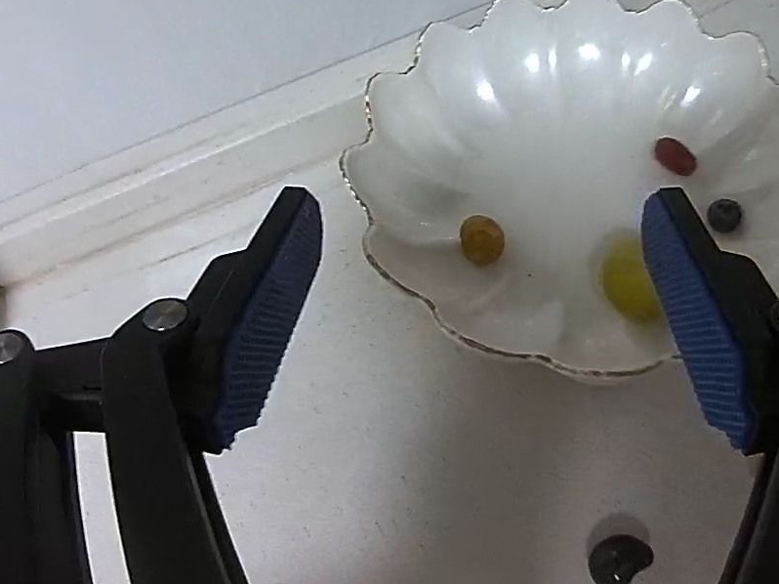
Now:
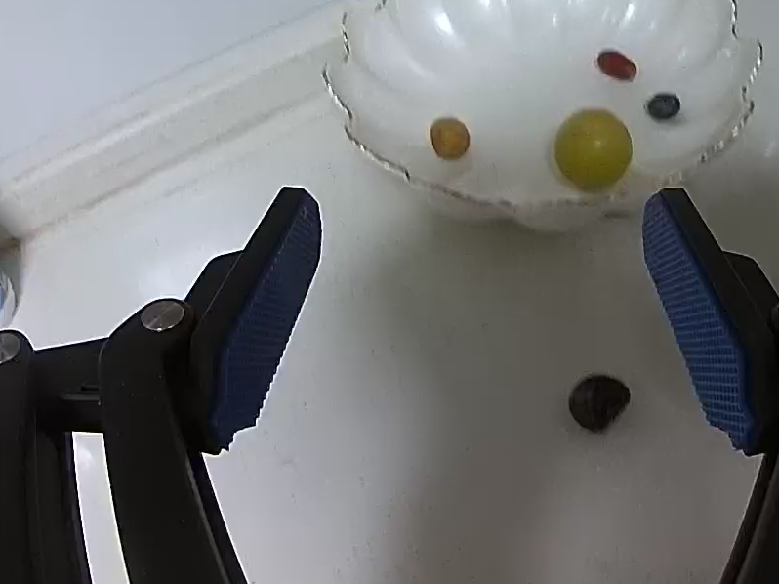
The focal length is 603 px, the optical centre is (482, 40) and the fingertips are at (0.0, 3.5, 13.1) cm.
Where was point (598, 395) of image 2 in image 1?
[621, 557]
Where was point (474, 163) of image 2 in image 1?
[508, 271]
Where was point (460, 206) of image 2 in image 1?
[491, 356]
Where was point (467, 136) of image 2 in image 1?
[501, 239]
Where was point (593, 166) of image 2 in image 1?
[643, 301]
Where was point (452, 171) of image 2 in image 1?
[482, 279]
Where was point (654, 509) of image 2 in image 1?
out of view
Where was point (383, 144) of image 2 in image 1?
[406, 236]
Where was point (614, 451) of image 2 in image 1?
out of view
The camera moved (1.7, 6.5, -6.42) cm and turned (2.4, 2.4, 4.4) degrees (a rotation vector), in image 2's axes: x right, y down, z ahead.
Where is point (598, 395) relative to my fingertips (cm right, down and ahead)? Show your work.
Same point in image 1: (621, 557)
Lens distortion: too large to triangulate
Depth by eye ≈ 24.5 cm
Right of the camera ≈ 5.5 cm
Down from the camera ≈ 16.7 cm
Offset = (right, down, depth) − fingertips = (5.5, 16.7, 24.5) − (0.0, 3.5, 13.1) = (5.5, 13.2, 11.4) cm
Would the fingertips close on that exact spot? no
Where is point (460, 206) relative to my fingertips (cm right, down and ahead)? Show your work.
Same point in image 1: (491, 356)
Lens distortion: too large to triangulate
Depth by eye ≈ 30.5 cm
Right of the camera ≈ -1.2 cm
Down from the camera ≈ 8.6 cm
Offset = (right, down, depth) − fingertips = (-1.2, 8.6, 30.5) − (0.0, 3.5, 13.1) = (-1.2, 5.1, 17.4) cm
Would the fingertips close on that exact spot? no
